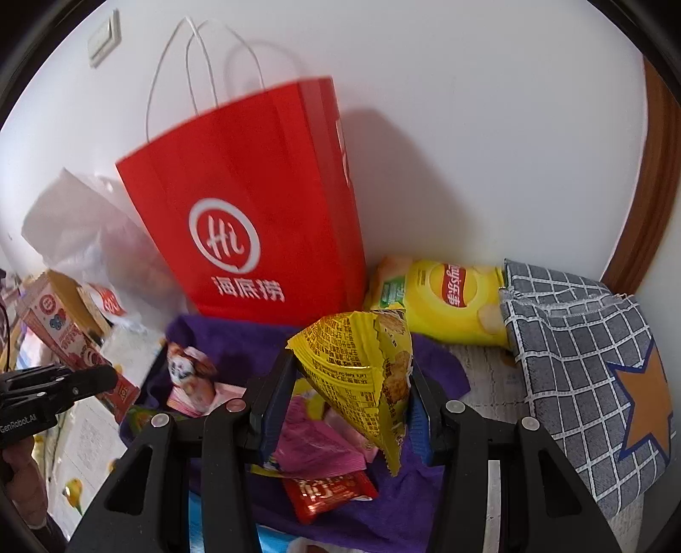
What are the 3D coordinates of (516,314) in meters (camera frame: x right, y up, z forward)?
(0.175, -0.026, 0.228)

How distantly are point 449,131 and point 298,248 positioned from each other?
0.208 metres

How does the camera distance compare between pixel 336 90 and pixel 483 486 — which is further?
pixel 336 90

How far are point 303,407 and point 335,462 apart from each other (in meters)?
0.054

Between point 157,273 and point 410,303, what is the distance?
13.42 inches

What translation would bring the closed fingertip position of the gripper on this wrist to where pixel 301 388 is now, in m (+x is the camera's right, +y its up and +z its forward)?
(-0.038, -0.048, 0.081)

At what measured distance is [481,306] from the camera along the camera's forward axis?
27.0 cm

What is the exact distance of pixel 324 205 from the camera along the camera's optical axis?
0.178 metres

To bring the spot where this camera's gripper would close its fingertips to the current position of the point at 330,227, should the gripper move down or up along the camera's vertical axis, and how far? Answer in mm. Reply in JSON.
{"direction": "up", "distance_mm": 83}

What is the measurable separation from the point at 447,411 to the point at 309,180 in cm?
15.7

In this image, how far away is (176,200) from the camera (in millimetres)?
199

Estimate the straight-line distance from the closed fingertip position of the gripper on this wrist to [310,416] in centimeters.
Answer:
10.1

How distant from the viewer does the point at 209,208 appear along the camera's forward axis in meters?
0.201

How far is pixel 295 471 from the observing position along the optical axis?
0.561ft

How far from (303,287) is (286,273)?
21 millimetres

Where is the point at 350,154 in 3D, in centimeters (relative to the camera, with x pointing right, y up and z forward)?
(0.5, 15.4, 27.1)

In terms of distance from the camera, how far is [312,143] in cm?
14.6

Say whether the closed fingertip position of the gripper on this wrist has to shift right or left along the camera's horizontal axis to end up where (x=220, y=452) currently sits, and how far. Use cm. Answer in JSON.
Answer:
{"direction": "left", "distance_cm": 3.5}

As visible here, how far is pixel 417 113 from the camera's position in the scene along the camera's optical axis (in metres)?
0.226

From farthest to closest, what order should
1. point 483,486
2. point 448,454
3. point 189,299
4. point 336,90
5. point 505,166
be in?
1. point 189,299
2. point 505,166
3. point 336,90
4. point 448,454
5. point 483,486

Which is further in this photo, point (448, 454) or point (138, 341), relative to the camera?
point (138, 341)

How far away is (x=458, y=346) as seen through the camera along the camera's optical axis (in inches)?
10.92

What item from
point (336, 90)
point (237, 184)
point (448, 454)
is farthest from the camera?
point (336, 90)

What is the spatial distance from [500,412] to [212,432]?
261 mm

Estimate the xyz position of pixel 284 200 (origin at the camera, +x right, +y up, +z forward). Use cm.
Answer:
(-4.5, 6.6, 18.3)

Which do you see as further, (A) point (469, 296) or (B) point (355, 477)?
(A) point (469, 296)

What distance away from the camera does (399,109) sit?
0.743 ft
